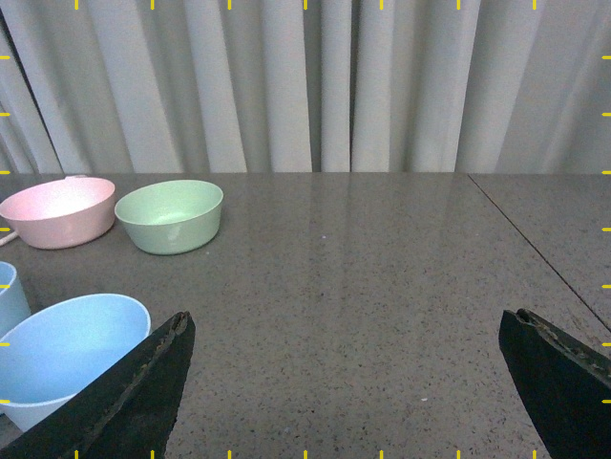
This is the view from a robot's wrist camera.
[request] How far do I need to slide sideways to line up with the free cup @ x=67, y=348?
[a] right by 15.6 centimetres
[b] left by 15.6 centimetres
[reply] b
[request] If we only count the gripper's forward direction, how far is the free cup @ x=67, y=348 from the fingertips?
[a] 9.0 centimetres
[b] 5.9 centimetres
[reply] a
